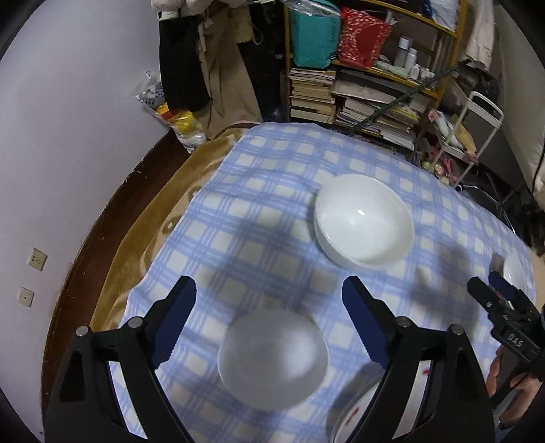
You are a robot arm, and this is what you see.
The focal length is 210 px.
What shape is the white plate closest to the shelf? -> Round
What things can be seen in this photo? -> There are white plates on a checked cloth, black gripper fingers, a shelf holding papers and containers, wall outlets, and a wooden floor.
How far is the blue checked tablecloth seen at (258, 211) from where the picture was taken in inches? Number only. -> 12.1
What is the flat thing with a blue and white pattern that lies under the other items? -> It is a checked tablecloth.
